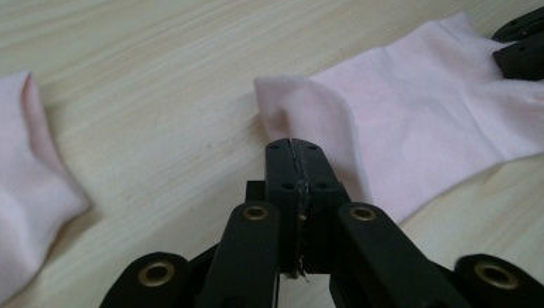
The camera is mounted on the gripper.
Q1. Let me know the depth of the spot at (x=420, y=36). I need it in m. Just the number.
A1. 0.174

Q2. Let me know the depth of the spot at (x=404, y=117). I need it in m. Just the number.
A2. 0.151

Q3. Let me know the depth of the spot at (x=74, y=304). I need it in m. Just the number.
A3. 0.105

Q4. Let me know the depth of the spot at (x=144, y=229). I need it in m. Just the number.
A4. 0.118

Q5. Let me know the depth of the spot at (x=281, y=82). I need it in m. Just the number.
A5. 0.117

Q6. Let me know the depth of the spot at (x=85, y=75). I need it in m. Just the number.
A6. 0.142

